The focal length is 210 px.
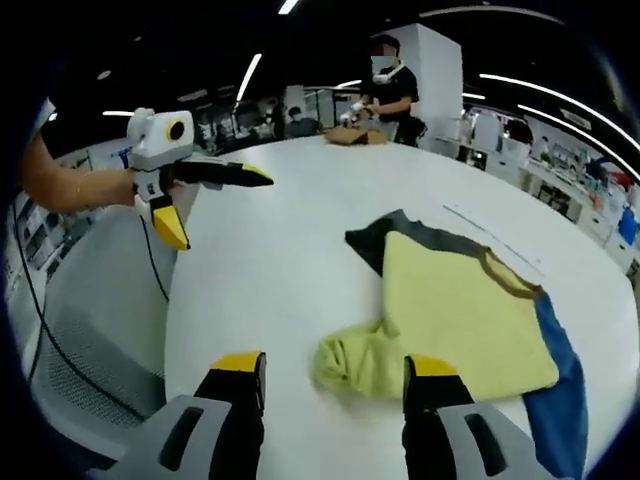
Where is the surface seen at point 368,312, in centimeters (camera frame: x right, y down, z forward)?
(4.2, 6.0, 22.5)

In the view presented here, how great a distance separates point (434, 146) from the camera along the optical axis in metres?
2.25

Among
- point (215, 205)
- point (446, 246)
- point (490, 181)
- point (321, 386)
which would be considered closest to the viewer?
point (321, 386)

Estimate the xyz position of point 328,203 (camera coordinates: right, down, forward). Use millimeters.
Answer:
(-4, -117, 451)

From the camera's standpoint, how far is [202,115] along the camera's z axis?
12.332 ft

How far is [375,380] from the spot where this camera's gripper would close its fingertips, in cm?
4.7

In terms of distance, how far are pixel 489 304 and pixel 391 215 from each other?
8.72 inches

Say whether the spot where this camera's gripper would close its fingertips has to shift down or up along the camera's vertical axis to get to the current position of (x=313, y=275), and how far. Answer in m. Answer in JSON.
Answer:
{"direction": "up", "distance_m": 0.032}

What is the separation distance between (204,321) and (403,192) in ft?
1.64

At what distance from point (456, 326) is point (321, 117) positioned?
6.15 meters

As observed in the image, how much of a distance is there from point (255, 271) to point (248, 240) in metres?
0.09

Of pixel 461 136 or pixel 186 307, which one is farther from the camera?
pixel 461 136

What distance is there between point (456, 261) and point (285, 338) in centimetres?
25.6

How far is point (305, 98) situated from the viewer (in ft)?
14.95

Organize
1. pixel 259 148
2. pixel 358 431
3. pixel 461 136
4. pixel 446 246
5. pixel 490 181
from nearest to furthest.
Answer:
pixel 358 431 → pixel 446 246 → pixel 490 181 → pixel 259 148 → pixel 461 136

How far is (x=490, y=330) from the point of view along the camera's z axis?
18.1cm

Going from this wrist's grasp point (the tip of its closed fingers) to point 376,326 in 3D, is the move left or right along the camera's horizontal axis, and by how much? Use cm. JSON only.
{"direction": "right", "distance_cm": 3.1}

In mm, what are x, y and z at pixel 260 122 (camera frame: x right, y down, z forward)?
(-1783, -3458, 4434)

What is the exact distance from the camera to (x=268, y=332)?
0.21 metres

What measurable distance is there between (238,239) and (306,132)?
2.76m

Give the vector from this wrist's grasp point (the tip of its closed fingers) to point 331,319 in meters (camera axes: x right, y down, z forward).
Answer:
(-0.010, 0.011, 0.094)

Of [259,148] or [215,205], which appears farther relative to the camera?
[259,148]

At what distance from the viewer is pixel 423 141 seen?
2180 millimetres

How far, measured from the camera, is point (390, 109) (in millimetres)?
1140

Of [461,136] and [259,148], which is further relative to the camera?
[461,136]

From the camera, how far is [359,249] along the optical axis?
315 millimetres

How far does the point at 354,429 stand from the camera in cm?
12.9
